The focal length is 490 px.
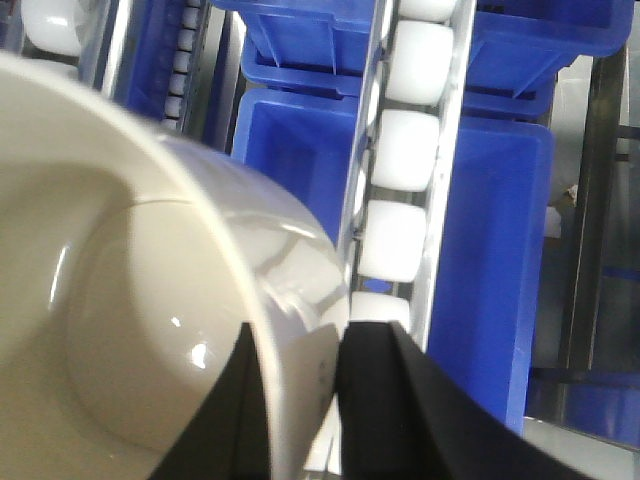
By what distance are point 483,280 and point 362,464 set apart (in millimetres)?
578

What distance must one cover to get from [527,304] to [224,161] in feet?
1.549

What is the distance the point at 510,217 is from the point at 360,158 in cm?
41.6

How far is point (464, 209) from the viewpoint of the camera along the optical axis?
26.10 inches

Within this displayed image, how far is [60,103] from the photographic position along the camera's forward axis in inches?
4.10

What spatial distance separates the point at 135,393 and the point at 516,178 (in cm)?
49.7

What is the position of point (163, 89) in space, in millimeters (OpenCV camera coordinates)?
(-248, -210, 785)

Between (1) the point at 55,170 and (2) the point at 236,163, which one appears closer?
(2) the point at 236,163

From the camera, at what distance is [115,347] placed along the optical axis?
175 millimetres

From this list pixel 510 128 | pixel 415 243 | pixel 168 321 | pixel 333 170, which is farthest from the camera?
pixel 333 170

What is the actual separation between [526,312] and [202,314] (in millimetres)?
425

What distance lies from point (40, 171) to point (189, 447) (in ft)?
0.333

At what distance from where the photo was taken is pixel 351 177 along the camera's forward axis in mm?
213

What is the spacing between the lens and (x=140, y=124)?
8.5 cm

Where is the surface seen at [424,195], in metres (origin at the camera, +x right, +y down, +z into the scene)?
(0.042, -0.011, 0.205)

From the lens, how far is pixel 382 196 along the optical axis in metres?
0.206

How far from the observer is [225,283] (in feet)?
0.548

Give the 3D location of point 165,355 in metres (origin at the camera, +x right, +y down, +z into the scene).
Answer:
(-0.054, 0.046, 0.174)

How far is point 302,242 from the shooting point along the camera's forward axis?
11.4 centimetres

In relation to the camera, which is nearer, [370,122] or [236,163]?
[236,163]

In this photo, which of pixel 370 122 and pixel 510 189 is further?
pixel 510 189

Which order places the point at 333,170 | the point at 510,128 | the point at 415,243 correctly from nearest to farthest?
the point at 415,243 → the point at 510,128 → the point at 333,170

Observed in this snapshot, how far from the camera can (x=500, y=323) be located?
0.547 metres
